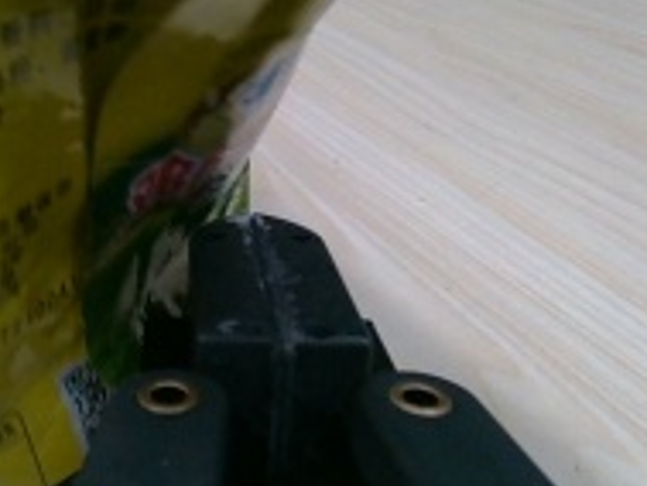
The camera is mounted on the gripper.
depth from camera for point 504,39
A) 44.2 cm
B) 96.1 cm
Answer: A
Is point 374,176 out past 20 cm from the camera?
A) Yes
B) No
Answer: A
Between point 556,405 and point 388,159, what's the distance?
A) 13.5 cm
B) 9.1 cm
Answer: A
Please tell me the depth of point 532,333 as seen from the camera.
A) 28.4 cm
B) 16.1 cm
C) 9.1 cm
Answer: A
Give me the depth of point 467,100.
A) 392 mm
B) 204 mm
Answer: A
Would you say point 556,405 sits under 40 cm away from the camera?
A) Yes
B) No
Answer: A
